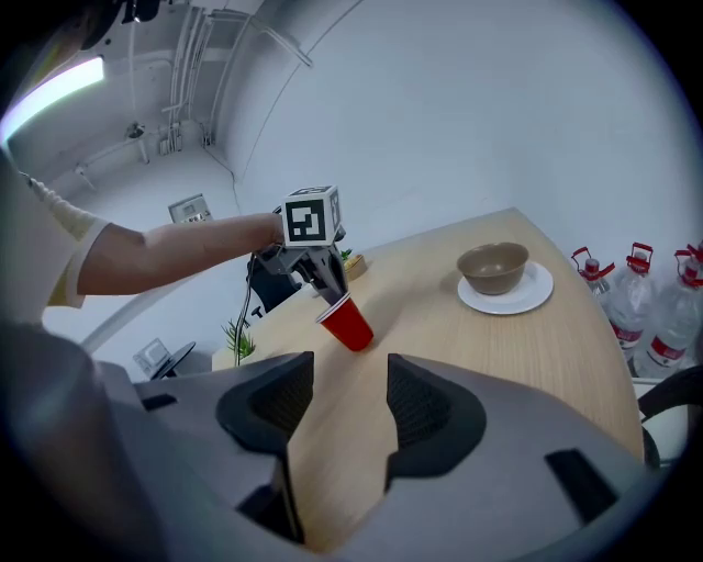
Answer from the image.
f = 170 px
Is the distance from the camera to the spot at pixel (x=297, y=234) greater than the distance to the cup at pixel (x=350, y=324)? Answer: No
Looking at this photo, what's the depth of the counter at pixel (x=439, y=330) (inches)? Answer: 8.6 in
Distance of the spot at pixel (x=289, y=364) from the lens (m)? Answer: 0.074 m
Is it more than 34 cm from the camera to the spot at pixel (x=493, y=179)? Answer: Yes
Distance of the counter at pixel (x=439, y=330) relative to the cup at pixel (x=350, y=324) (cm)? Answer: 13.3 cm
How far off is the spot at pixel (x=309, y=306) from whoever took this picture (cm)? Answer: 57.4 cm
